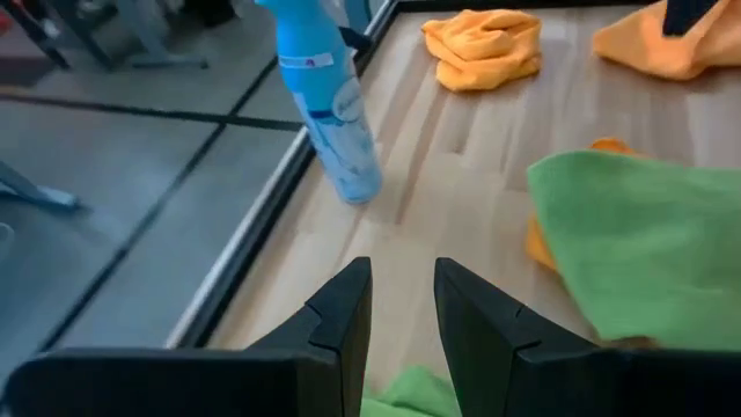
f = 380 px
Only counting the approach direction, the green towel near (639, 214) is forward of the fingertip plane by 17.4 cm.
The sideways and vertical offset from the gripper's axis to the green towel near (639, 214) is 19.6 cm right and 4.5 cm down.
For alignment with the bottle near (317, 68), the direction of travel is left.
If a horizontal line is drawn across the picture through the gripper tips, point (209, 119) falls above it.
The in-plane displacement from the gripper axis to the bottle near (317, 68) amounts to 5.4 cm left and 6.1 cm up.
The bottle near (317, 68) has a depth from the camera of 29.3 cm.
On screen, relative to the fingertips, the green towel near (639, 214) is higher.
